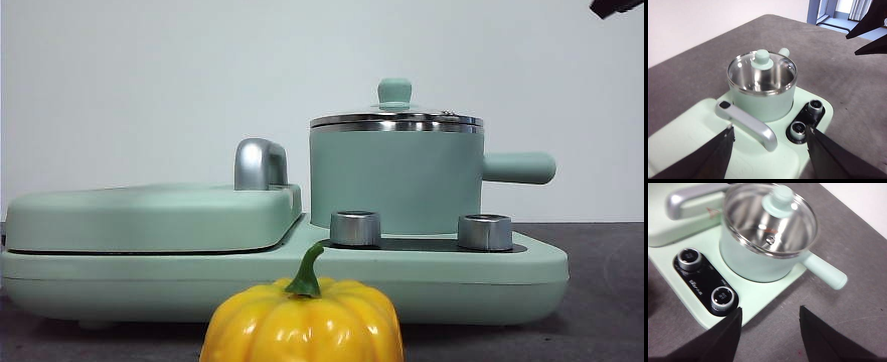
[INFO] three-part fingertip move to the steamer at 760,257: Left by 1.5 cm, then up by 0.4 cm, then forward by 12.9 cm.
